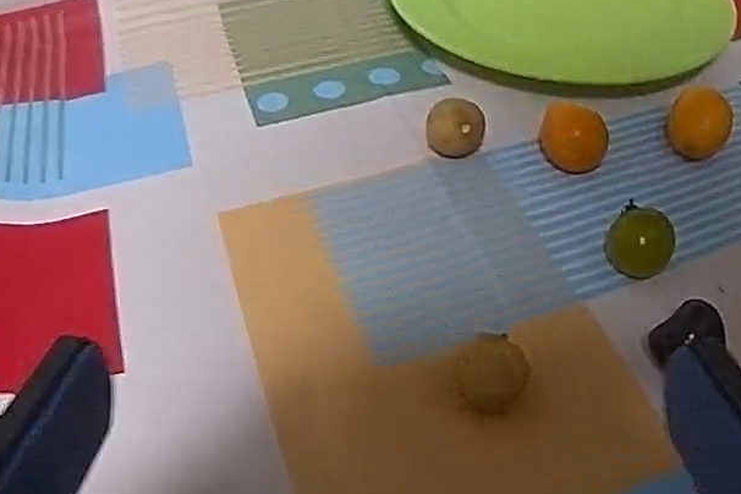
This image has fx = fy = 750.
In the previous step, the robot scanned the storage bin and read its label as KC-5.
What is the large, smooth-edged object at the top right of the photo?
a green plate

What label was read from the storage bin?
KC-5

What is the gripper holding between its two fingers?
nothing

Edge to edge, how wide is the yellow fruit at (492, 374)? Give it in inches. Answer in JSON.
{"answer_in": 1.1}

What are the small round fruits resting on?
a patterned tablecloth

